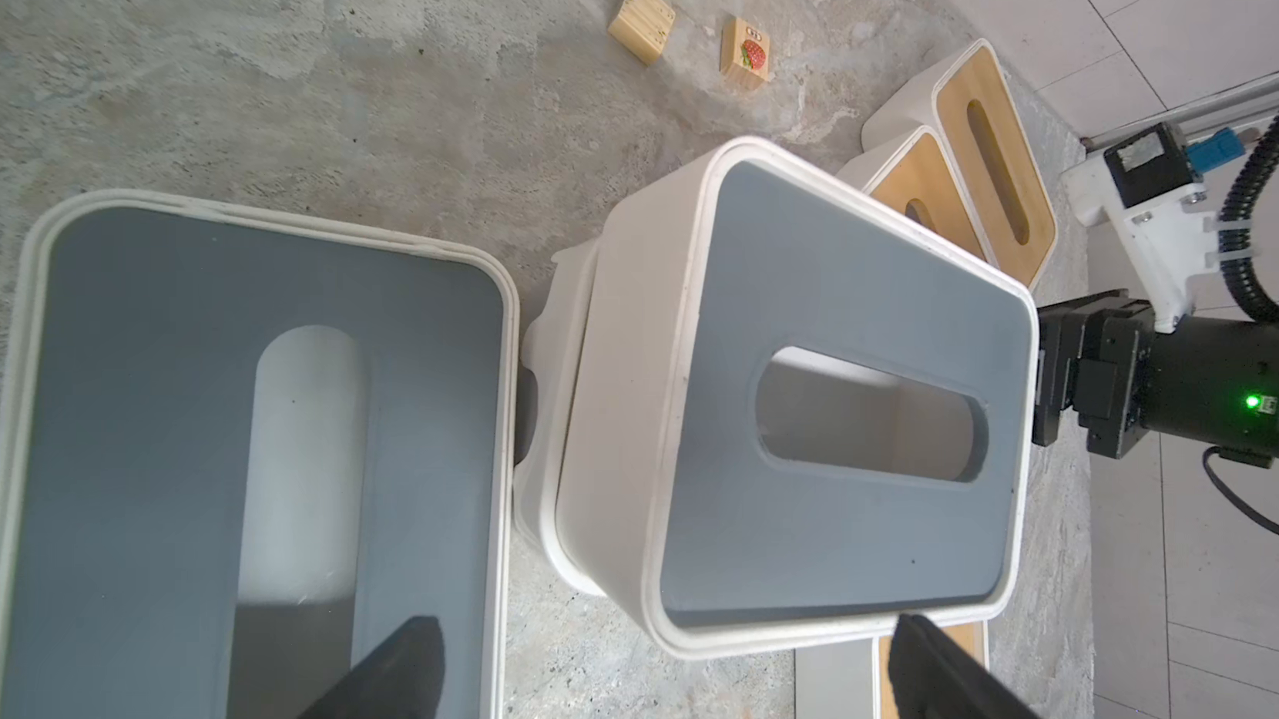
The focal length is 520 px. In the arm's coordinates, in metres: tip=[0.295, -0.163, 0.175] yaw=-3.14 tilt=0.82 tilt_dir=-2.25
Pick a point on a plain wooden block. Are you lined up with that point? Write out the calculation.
Plain wooden block: at (643, 21)
Spot straight below the gripper: (501, 527)
Offset right in the picture ≈ 0.076 m
Offset up in the picture ≈ 0.237 m
Picture right, in the arm's axes = (cos(yaw), sin(yaw)) = (cos(-3.14), sin(-3.14)) = (-1.000, -0.002)
Picture up, in the arm's axes = (-sin(yaw), cos(yaw)) = (0.002, -1.000)
Move = offset right · picture right + offset up · picture up = 0.076 · (-1.000, -0.002) + 0.237 · (0.002, -1.000) = (-0.076, -0.237) m
Goal = tip + move = (0.295, -0.163) + (-0.076, -0.237) = (0.219, -0.400) m
Length of the move = √((-0.076)² + (-0.237)²) = 0.249 m
Lined up (within 0.02 m)? 0.249 ≥ 0.02, so no
